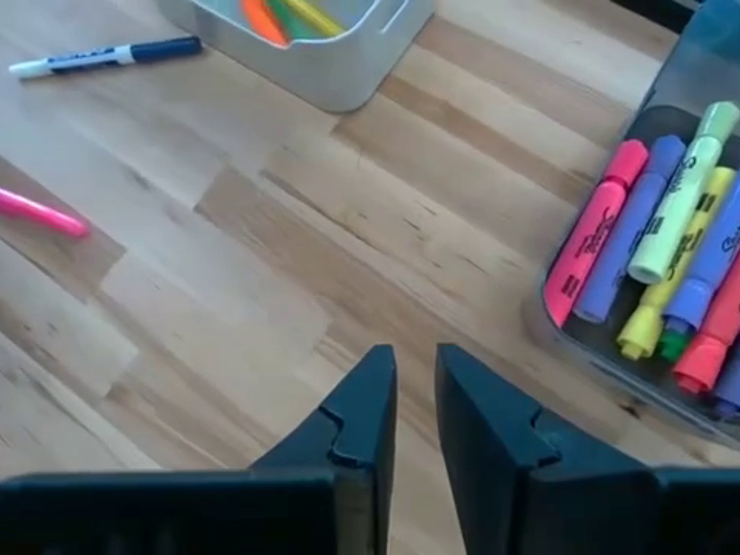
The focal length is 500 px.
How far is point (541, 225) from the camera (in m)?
0.303
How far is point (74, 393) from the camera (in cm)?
29.9
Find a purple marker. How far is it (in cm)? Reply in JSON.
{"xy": [597, 298], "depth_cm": 26.9}
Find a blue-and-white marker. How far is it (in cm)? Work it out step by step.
Location: (144, 53)
Endpoints: (9, 70), (200, 45)
Size in pixels = √((200 - 9)² + (70 - 45)²) = 193 px
True size ≈ 13.7 cm
Distance = focal length · true size / size in pixels = 500 · 13.7 / 193 = 35.5 cm
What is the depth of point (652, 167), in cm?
28.5
